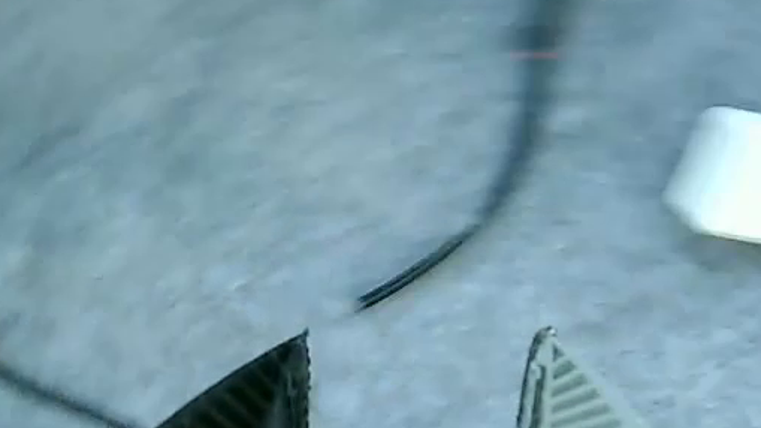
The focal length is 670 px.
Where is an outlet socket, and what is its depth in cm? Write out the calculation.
Location: (754, 174)
Endpoints: (739, 239), (760, 114)
Apparent span = √((760 − 739)² + (239 − 114)²) = 127 px
True span ≈ 3.5 cm
Distance from the camera = focal length × true span / apparent span = 670 × 3.5 / 127 = 18.5 cm
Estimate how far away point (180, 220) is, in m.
0.21
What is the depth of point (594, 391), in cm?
10.9
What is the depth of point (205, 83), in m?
0.19
